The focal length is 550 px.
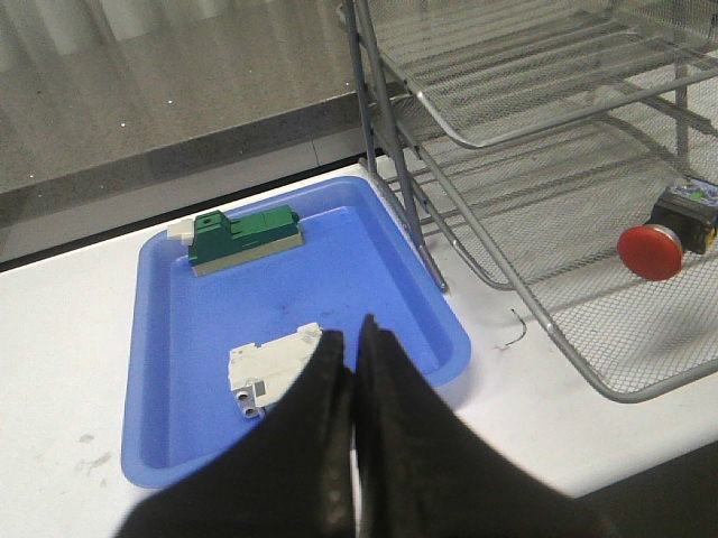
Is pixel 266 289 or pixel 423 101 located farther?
pixel 266 289

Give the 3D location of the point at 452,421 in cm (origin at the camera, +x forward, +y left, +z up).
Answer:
(8.0, -1.4, -2.6)

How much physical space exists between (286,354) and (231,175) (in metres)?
0.334

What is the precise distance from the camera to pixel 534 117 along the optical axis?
1.318 ft

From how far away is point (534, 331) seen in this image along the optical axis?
43.9 centimetres

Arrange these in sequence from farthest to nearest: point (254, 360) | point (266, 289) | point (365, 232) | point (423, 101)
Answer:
1. point (365, 232)
2. point (266, 289)
3. point (254, 360)
4. point (423, 101)

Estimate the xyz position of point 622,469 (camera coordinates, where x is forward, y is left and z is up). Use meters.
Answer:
(0.342, -0.162, -0.139)

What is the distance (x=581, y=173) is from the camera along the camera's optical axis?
0.592 m

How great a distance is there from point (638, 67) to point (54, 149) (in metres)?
0.652

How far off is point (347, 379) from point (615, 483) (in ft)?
1.015

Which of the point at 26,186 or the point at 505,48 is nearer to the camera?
the point at 505,48

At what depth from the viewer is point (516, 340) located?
1.428ft

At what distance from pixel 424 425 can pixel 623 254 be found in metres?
0.313

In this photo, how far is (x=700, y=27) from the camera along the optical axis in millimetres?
433

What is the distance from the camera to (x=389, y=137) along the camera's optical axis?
48.5 centimetres

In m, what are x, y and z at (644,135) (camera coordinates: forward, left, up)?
(0.588, -0.302, 0.116)

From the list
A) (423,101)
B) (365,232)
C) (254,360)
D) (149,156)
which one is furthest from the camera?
(149,156)

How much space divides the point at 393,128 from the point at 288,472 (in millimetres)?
434

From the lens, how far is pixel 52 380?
49.8 centimetres

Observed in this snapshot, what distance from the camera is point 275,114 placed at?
2.159 ft

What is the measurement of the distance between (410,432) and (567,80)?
0.425 metres

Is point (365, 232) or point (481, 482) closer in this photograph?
point (481, 482)

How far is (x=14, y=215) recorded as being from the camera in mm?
638
